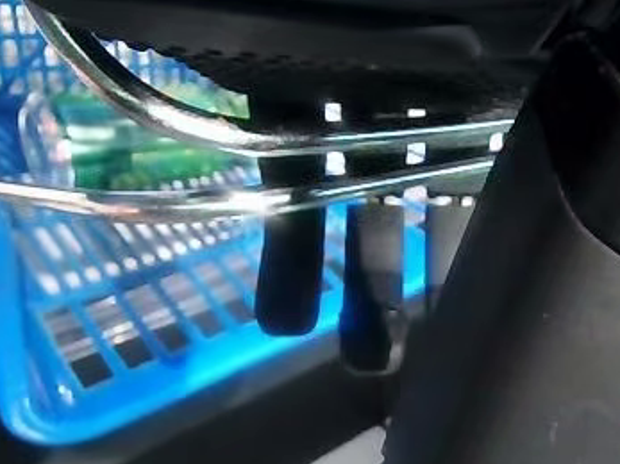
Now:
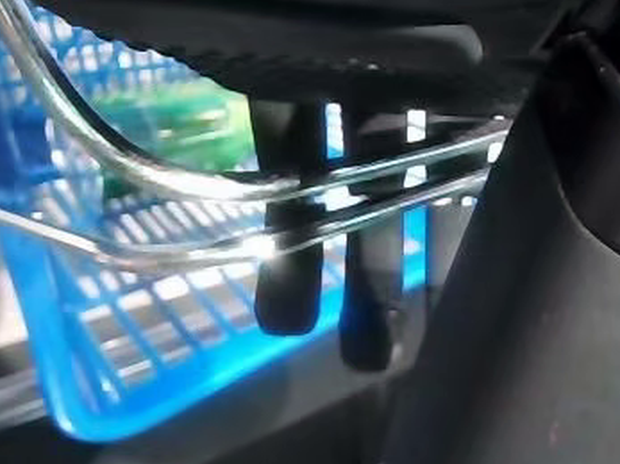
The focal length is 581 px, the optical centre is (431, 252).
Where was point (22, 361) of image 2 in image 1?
out of view
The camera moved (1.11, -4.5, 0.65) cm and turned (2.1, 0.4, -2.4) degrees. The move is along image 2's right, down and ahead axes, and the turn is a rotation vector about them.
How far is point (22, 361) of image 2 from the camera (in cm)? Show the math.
In image 1: out of view, so can't triangulate
Depth ≈ 55.2 cm
